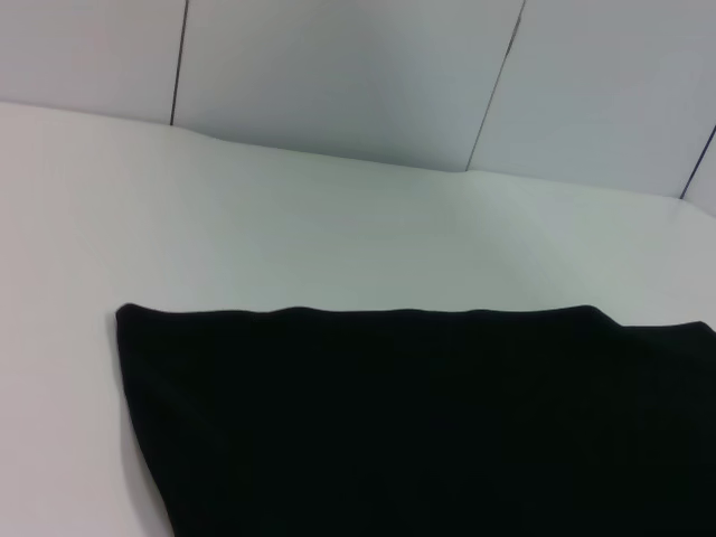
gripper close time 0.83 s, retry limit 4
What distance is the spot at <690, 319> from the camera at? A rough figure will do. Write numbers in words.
twenty-six inches

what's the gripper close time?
0.83 s

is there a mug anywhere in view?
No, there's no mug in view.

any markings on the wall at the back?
Yes, thin dark lines run up it, like seams between panels.

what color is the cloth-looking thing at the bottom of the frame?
black

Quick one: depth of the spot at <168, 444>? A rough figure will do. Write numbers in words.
fourteen inches

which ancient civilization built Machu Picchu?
the Inca

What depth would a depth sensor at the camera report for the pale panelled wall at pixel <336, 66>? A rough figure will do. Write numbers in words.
thirty inches

